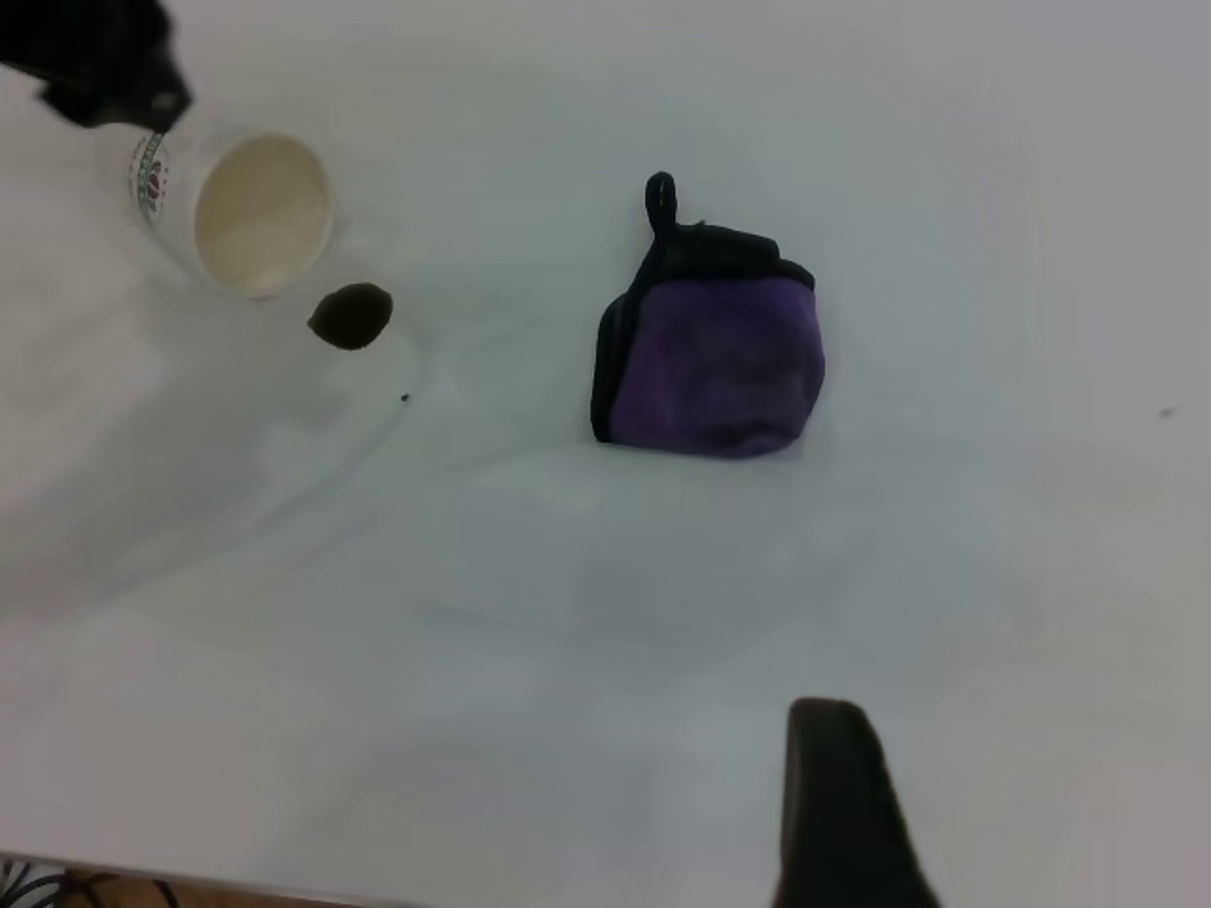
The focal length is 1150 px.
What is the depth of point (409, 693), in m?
0.507
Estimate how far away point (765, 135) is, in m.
0.659
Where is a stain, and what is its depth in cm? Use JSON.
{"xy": [352, 313], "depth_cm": 61.9}
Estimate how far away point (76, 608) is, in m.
0.543
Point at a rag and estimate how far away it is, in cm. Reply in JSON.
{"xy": [708, 362], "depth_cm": 56.1}
